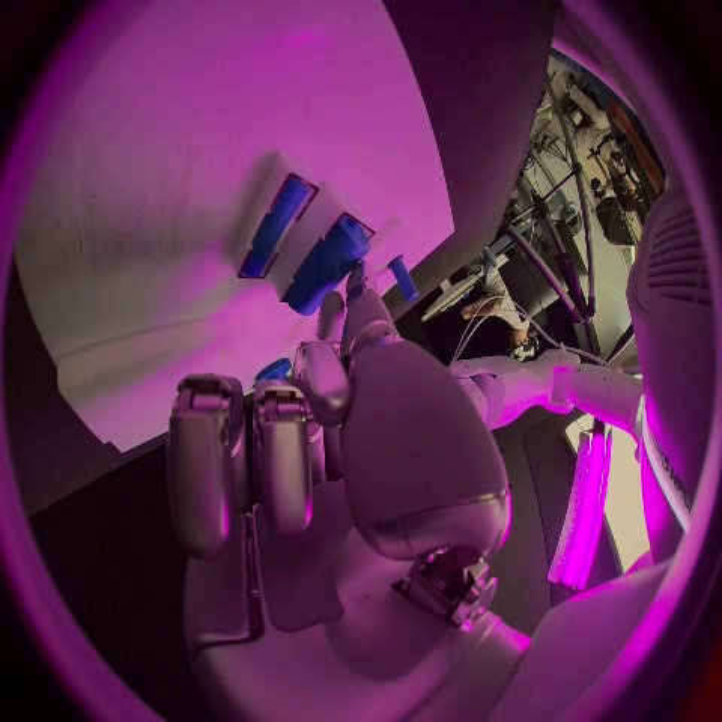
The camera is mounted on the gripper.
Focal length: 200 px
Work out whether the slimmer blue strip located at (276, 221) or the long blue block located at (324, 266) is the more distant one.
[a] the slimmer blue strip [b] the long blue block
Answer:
b
